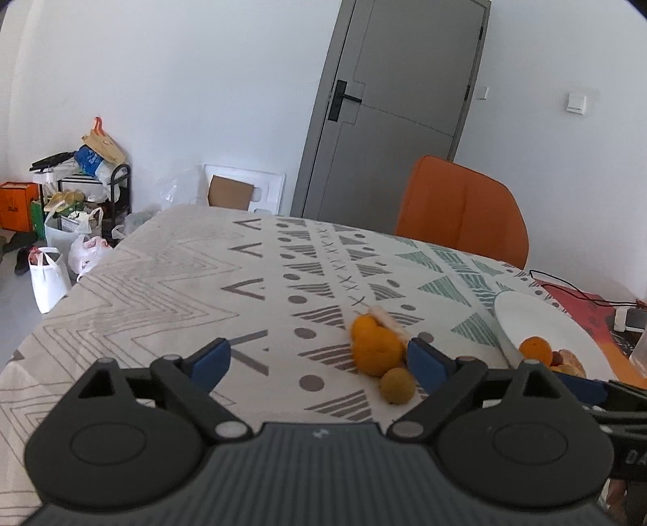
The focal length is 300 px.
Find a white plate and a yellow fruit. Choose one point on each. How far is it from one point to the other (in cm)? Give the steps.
White plate: pixel (522, 314), depth: about 33.0 cm
Yellow fruit: pixel (376, 349), depth: about 21.6 cm
Gap across the image: about 22.5 cm
Depth gap = 33.0 - 21.6 = 11.4 cm
Distance = sqrt(gap across the image^2 + depth gap^2) = sqrt(22.5^2 + 11.4^2) = 25.2 cm
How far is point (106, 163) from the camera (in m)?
1.226
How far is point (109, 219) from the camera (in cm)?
132.5
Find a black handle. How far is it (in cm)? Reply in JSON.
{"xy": [340, 90], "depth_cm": 138.2}
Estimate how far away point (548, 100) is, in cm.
85.8
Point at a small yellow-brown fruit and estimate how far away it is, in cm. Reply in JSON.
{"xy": [396, 384], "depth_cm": 19.8}
